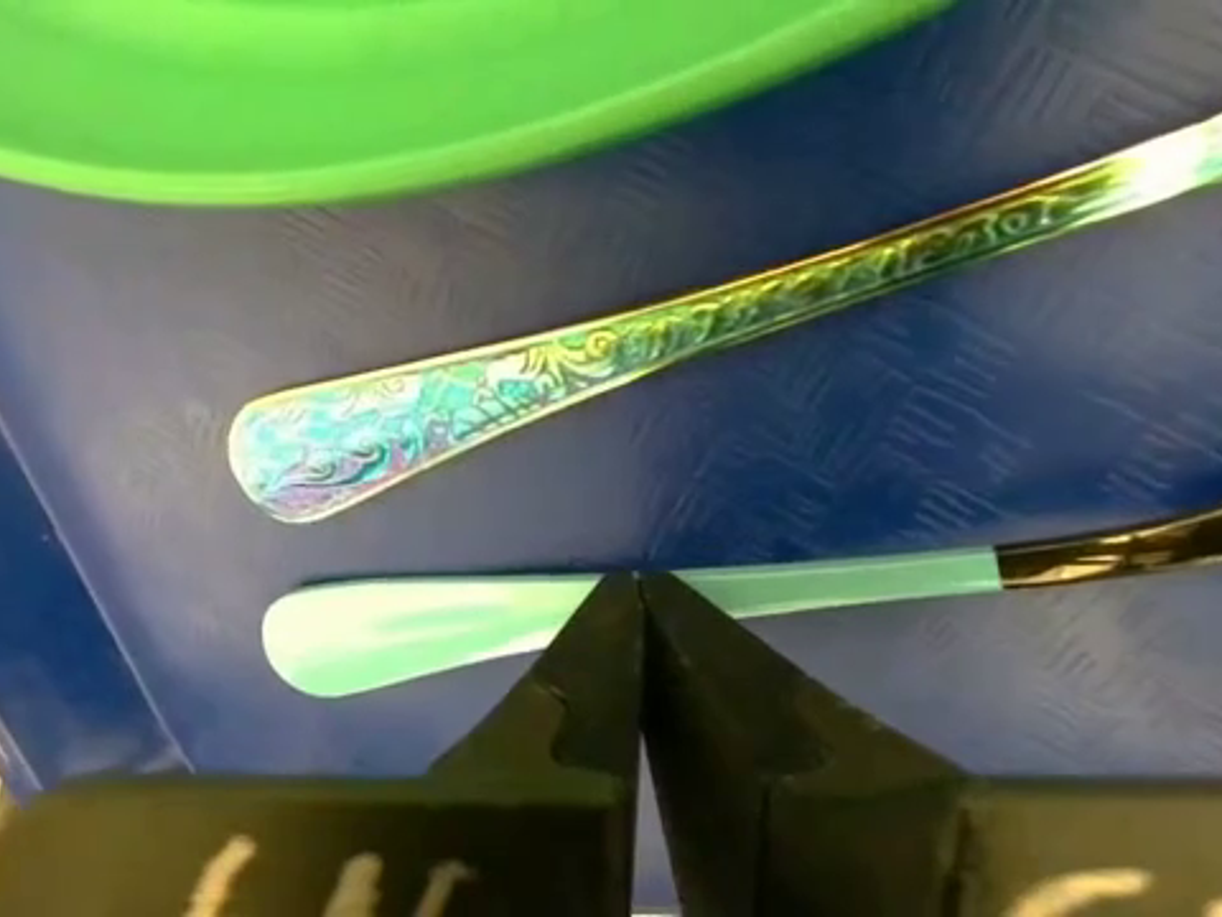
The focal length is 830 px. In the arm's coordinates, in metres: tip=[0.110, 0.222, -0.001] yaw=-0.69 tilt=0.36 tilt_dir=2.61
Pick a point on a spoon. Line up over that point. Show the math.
Spoon: at (757, 607)
Spot straight below the gripper: (650, 573)
Error right in the image ≈ 0.015 m
Error up in the image ≈ -0.002 m
Image right, in the arm's axes = (cos(yaw), sin(yaw)) = (cos(-0.69), sin(-0.69)) = (0.771, -0.637)
Image up, in the arm's axes = (-sin(yaw), cos(yaw)) = (0.637, 0.771)
Move = error right × image right + error up × image up = 0.015 × (0.771, -0.637) + (-0.002) × (0.637, 0.771) = (0.010, -0.011) m
Goal = tip + move = (0.110, 0.222) + (0.010, -0.011) = (0.120, 0.211) m
Distance to move = √(0.010² + (-0.011)²) = 0.015 m
Lined up before moving (within 0.02 m)? 0.015 < 0.02, so yes
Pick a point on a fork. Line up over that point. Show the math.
Fork: at (602, 345)
Spot straight below the gripper: (650, 573)
Error right in the image ≈ -0.008 m
Error up in the image ≈ 0.033 m
Image right, in the arm's axes = (cos(yaw), sin(yaw)) = (cos(-0.69), sin(-0.69)) = (0.771, -0.637)
Image up, in the arm's axes = (-sin(yaw), cos(yaw)) = (0.637, 0.771)
Move = error right × image right + error up × image up = -0.008 × (0.771, -0.637) + 0.033 × (0.637, 0.771) = (0.015, 0.031) m
Goal = tip + move = (0.110, 0.222) + (0.015, 0.031) = (0.125, 0.253) m
Distance to move = √(0.015² + 0.031²) = 0.034 m
Lined up before moving (within 0.02 m)? 0.034 ≥ 0.02, so no
